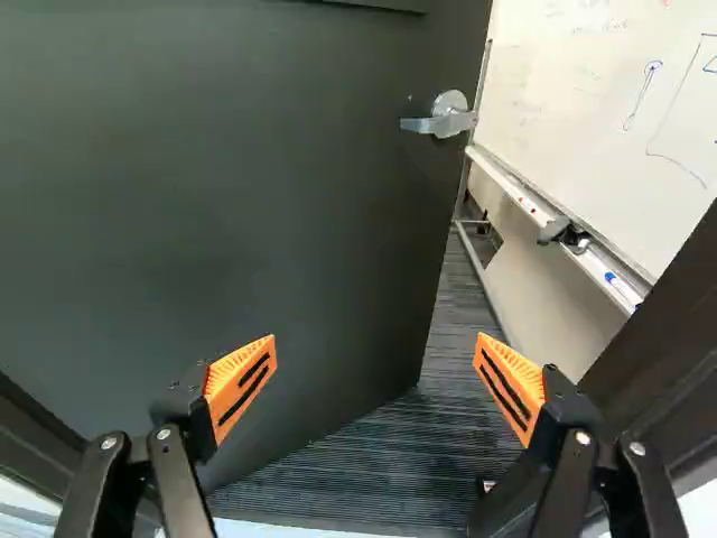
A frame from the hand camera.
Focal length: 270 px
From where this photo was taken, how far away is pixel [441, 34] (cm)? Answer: 45.0 cm
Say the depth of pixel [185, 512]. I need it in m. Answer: 0.079 m
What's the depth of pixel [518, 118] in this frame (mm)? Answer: 1215 mm
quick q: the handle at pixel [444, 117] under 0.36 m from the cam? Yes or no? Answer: no
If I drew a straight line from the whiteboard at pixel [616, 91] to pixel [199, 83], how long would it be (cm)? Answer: 96.2 cm
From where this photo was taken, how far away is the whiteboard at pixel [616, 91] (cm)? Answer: 67.6 cm
